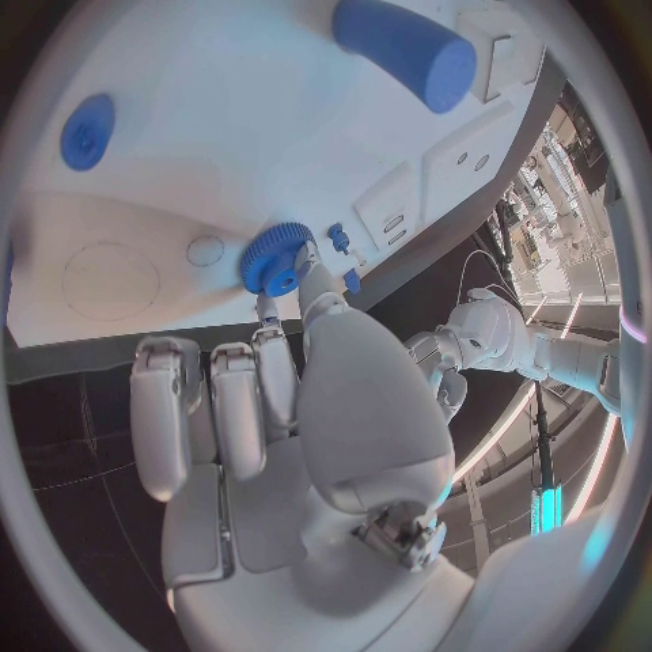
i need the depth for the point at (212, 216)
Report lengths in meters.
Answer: 0.068
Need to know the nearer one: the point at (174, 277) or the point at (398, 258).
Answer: point at (174, 277)
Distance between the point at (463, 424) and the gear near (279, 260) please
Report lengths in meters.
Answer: 1.381
